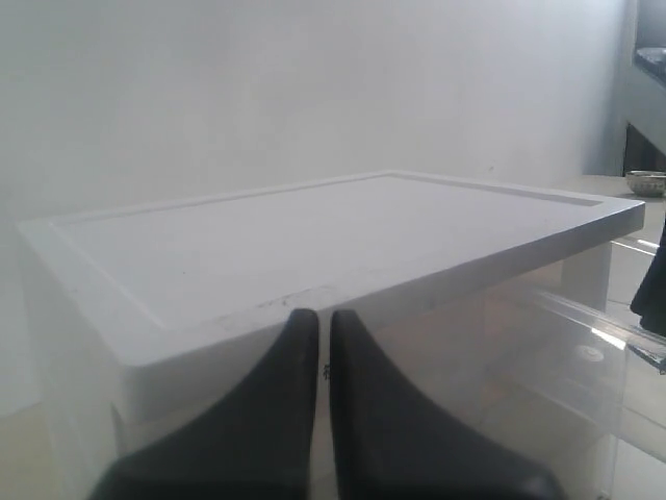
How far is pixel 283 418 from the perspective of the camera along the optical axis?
0.228 ft

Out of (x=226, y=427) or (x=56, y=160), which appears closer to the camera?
(x=226, y=427)

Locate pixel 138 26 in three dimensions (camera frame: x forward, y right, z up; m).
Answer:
(0.536, -0.199, 0.208)

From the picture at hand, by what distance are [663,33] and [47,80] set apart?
2232 mm

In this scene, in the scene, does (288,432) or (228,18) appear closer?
(288,432)

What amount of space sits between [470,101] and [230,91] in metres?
0.603

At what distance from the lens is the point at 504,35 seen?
111.9 centimetres

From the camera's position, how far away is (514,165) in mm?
1265

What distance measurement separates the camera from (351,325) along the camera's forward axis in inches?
4.06

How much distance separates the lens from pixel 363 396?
2.97 inches

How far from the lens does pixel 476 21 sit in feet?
3.345

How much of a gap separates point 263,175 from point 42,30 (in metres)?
0.299

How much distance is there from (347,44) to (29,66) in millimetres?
435

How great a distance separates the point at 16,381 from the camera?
54.1cm

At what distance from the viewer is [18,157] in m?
0.480

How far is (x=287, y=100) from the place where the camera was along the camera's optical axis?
0.698 meters

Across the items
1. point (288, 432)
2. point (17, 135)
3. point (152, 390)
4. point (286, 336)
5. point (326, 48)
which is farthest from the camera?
point (326, 48)

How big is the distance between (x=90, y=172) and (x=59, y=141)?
0.041m

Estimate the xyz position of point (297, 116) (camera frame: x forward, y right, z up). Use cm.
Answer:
(71.5, -4.7, 15.5)

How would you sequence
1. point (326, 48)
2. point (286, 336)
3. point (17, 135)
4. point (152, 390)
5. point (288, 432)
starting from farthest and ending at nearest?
point (326, 48) > point (17, 135) > point (152, 390) > point (286, 336) > point (288, 432)

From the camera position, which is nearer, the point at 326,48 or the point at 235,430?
the point at 235,430

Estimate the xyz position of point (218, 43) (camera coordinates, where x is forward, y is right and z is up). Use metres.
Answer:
(0.606, -0.133, 0.216)

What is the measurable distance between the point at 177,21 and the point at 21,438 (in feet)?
1.514
